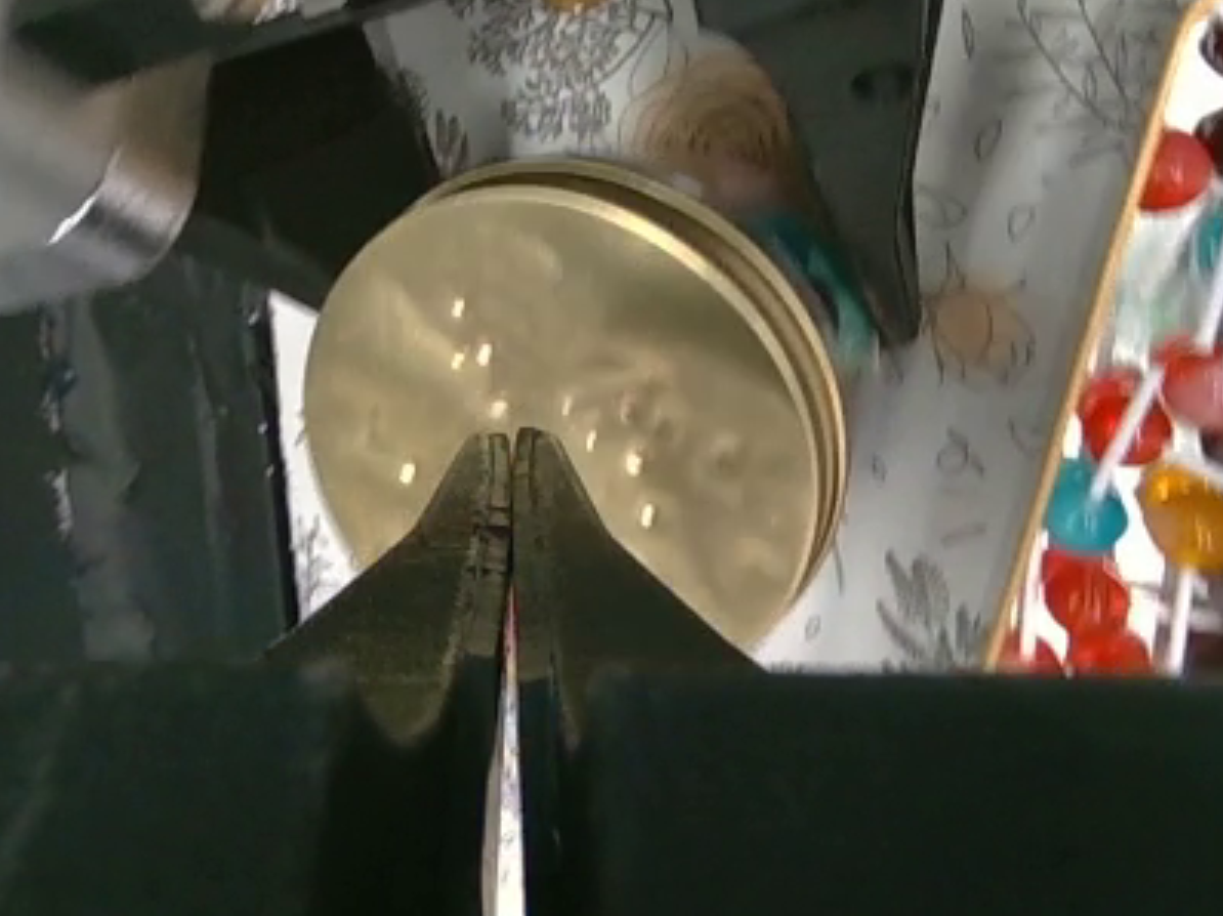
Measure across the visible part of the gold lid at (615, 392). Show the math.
Real size ≈ 8.1 cm
Endpoints: (318, 327), (844, 442)
Size in the image = √((844 - 318)² + (442 - 327)²) = 538 px
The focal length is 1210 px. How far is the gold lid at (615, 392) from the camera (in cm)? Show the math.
Distance from the camera = focal length × real size / size in the image = 1210 × 8.1 / 538 = 18.2 cm
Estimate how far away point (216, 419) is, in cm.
29.3
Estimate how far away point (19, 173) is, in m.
0.085
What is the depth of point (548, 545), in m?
0.104
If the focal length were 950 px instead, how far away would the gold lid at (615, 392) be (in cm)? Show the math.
Distance from the camera = focal length × real size / size in the image = 950 × 8.1 / 538 = 14.3 cm
